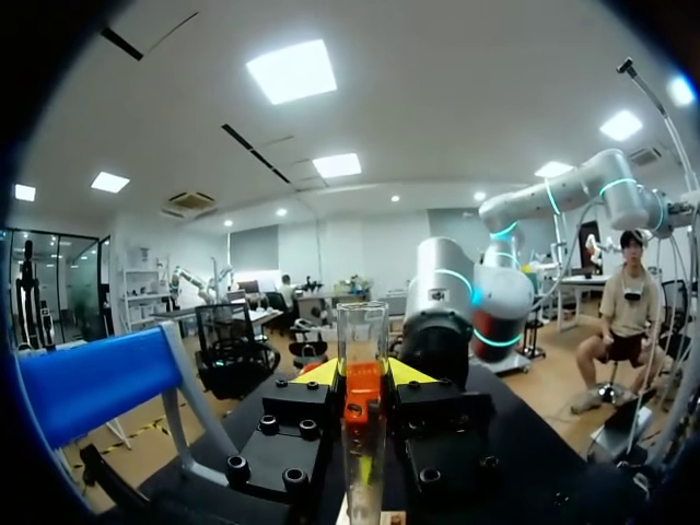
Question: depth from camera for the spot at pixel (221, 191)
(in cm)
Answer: 316.8 cm.

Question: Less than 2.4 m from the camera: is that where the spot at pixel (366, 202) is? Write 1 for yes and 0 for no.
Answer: 0

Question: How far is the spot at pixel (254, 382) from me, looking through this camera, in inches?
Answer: 47.9 in.

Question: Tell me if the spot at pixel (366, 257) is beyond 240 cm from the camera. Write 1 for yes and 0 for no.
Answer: 1

